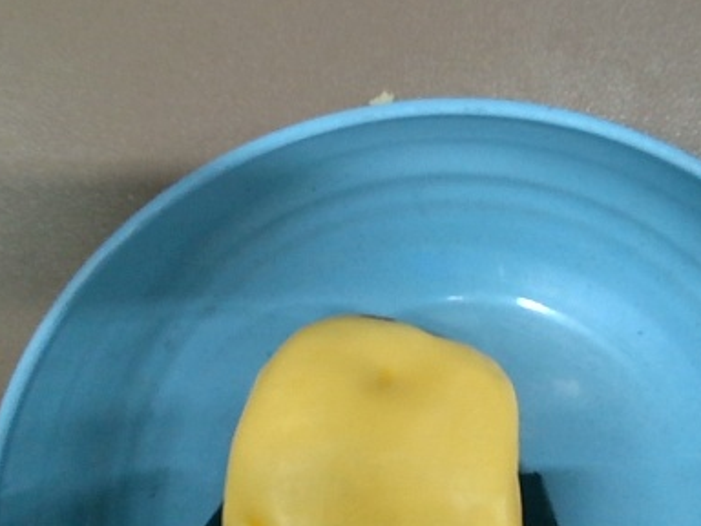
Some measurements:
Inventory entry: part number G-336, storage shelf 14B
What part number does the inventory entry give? G-336
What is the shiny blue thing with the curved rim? A bowl
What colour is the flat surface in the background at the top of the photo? Brownish grey
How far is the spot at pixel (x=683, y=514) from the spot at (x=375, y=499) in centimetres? The real-world distance between the spot at pixel (x=683, y=514) and the spot at (x=375, y=499) is approximately 7.7 centimetres.
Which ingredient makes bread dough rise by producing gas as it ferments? Yeast
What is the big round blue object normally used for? Holding or serving food
